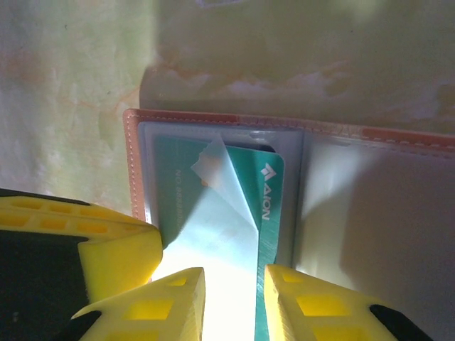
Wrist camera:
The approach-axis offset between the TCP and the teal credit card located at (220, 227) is 1.4 centimetres.
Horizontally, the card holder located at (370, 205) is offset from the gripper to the right.
